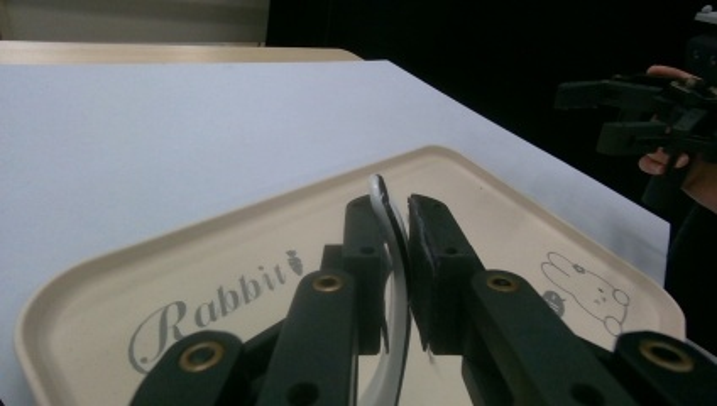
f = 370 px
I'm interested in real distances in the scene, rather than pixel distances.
[INFO] the spot at x=298, y=119 / the spot at x=372, y=271 distance: 316 millimeters.
[INFO] the spot at x=545, y=180 distance from the spot at x=408, y=285: 426 millimeters.
[INFO] the spot at x=545, y=180/the spot at x=423, y=327 closer to camera: The spot at x=423, y=327.
[INFO] depth of the spot at x=393, y=252: 93 millimeters.
[INFO] distant one of the spot at x=372, y=271, the spot at x=298, y=119: The spot at x=298, y=119.
